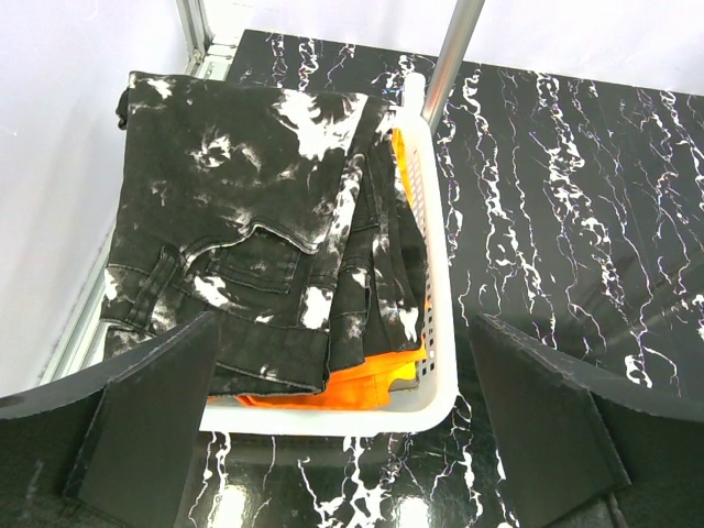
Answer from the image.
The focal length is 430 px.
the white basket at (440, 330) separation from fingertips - 21.5cm.
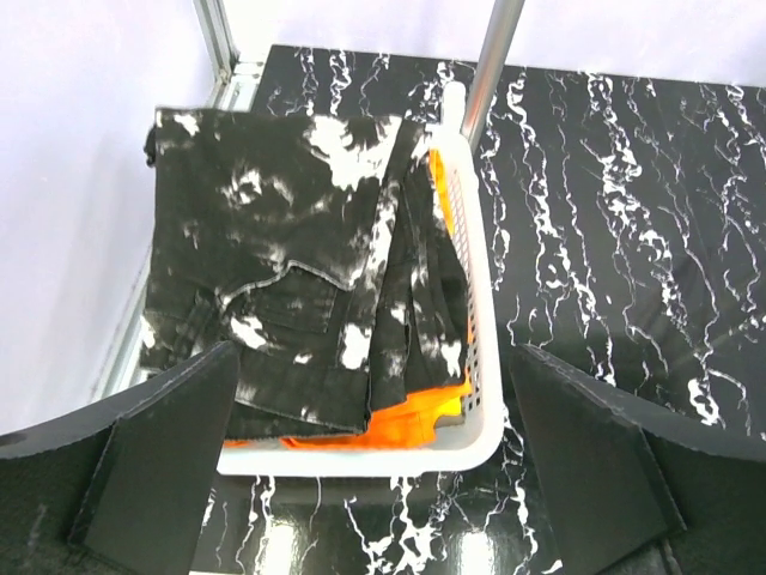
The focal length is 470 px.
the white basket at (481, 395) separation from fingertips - 23.0cm.
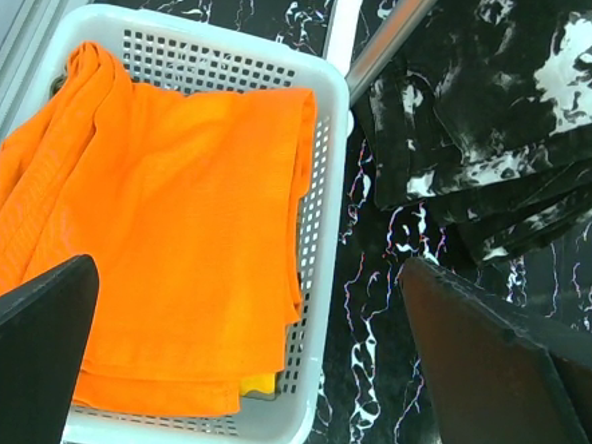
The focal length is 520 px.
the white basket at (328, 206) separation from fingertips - 29.4cm.
